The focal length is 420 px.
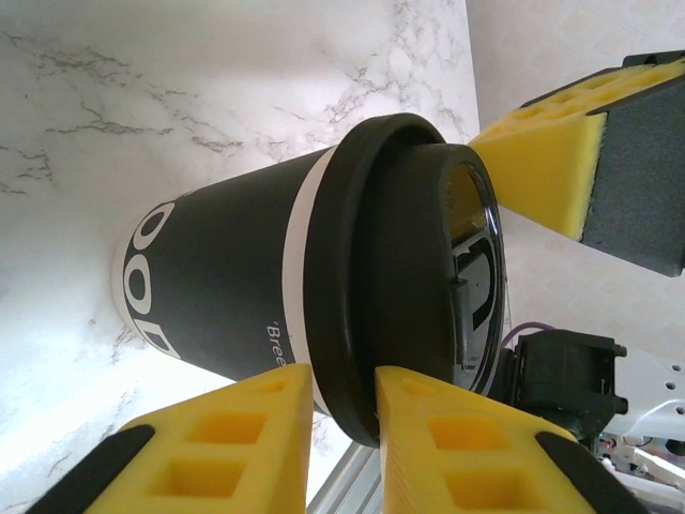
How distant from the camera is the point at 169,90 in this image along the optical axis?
172mm

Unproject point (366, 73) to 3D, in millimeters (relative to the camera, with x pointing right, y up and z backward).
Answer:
(19, 135, -309)

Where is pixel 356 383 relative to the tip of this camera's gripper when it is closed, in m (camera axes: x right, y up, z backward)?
(0.002, 0.003, 0.009)

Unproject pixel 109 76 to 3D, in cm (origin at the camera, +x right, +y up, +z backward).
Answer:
(-8.4, 6.5, -15.1)

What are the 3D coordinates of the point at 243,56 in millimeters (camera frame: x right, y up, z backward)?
(-48, 99, -206)

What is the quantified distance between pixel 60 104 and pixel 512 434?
6.32 inches

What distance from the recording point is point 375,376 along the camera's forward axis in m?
0.089

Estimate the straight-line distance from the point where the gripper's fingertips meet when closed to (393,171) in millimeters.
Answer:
50

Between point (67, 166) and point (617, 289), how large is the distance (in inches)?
27.41

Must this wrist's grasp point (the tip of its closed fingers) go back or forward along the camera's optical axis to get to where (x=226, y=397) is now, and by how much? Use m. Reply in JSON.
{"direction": "back", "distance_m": 0.022}

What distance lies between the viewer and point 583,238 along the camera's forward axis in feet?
0.384

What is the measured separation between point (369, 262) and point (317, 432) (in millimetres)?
195

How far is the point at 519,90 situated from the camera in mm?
589

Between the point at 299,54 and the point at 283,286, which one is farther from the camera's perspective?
the point at 299,54

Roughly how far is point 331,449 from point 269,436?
228 millimetres

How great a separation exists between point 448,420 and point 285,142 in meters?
0.192

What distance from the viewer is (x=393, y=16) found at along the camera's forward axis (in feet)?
1.143

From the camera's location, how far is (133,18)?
6.25 inches

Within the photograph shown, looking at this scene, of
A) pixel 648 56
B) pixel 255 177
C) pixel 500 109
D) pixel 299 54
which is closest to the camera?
pixel 255 177

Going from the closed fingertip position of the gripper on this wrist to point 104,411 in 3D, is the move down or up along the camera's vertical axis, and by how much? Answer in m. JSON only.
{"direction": "down", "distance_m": 0.026}

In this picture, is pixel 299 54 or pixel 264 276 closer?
pixel 264 276

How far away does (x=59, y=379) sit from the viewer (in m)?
0.137

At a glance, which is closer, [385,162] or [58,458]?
[385,162]

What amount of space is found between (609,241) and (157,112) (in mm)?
167

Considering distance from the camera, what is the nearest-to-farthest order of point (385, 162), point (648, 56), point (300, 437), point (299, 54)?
point (300, 437)
point (385, 162)
point (648, 56)
point (299, 54)

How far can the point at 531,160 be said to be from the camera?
4.65 inches

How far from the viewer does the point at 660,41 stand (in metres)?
0.496
